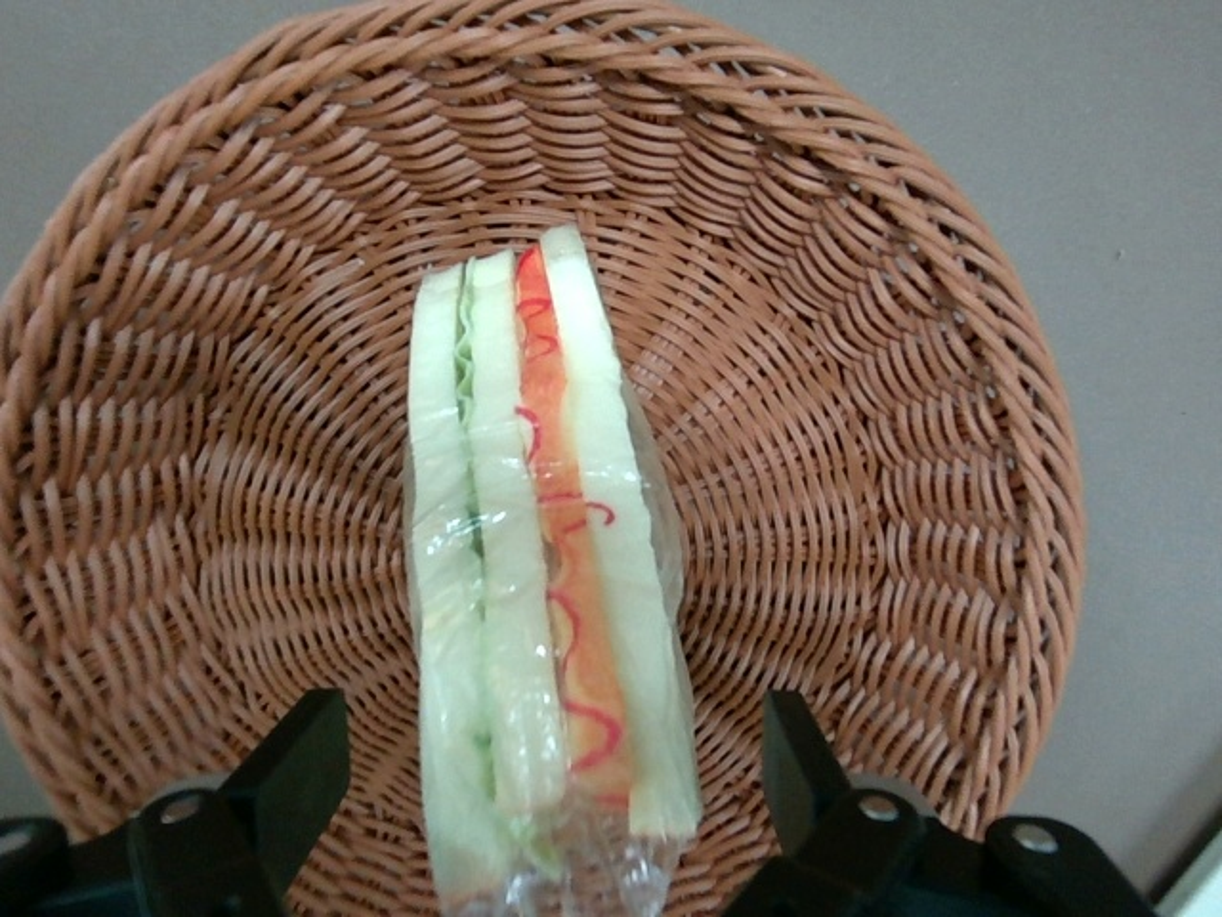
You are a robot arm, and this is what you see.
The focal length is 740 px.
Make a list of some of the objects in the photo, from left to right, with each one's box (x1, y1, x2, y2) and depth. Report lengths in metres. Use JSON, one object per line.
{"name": "brown wicker basket", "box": [0, 0, 1083, 913], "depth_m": 0.225}
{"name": "wrapped sandwich", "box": [405, 227, 701, 913], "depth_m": 0.123}

